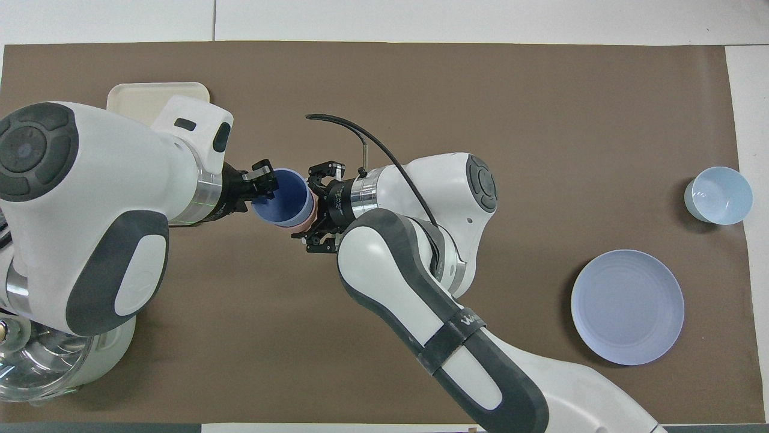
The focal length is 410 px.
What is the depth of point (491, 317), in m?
0.836
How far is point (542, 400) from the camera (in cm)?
32.5
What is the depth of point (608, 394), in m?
0.344
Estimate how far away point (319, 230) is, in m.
0.638
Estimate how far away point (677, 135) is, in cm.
87.8
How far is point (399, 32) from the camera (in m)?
0.909
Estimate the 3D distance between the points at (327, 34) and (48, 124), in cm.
72.8
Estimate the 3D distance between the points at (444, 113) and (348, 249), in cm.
56.3
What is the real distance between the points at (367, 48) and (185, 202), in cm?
64.3
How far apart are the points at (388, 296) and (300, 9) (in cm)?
77.3
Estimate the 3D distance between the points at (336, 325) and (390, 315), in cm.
47.9
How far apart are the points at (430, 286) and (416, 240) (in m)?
0.055
